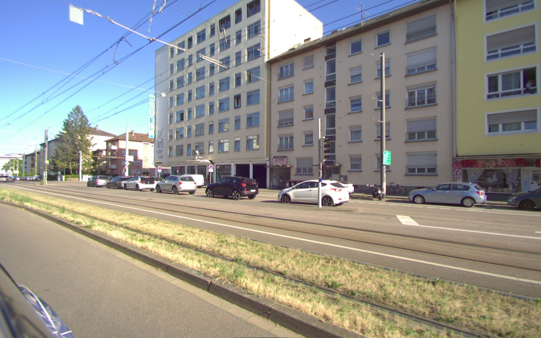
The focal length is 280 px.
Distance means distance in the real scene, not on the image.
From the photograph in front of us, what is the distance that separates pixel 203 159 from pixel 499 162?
112ft

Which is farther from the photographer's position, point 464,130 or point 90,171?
point 90,171

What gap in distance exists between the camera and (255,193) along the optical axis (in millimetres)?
19452

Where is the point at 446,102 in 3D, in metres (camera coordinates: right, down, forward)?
(14.01, -4.94, 21.89)

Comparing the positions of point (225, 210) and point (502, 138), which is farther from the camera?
point (502, 138)

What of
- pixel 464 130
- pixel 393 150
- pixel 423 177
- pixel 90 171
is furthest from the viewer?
pixel 90 171

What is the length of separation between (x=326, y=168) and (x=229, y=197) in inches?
517

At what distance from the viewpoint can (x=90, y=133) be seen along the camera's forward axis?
79.9m

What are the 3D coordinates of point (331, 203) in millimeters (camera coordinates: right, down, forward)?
(3503, 1856, 15128)

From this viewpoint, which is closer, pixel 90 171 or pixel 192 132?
pixel 192 132

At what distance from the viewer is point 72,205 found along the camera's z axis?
14.5 m

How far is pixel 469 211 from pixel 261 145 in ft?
75.7

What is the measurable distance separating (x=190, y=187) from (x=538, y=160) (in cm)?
2521

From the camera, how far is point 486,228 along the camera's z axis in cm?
909

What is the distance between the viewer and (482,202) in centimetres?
1657

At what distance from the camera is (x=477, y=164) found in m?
20.3

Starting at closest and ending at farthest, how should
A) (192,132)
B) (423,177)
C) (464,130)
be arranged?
(464,130), (423,177), (192,132)

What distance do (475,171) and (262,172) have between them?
1064 inches

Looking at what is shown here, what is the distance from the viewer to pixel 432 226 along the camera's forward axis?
8954 mm

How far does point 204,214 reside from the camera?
11401mm

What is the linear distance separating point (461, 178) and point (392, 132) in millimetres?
6246

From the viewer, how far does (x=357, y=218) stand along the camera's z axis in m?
11.1

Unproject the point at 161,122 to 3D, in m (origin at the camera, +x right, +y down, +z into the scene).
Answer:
(-19.20, -8.17, 51.53)
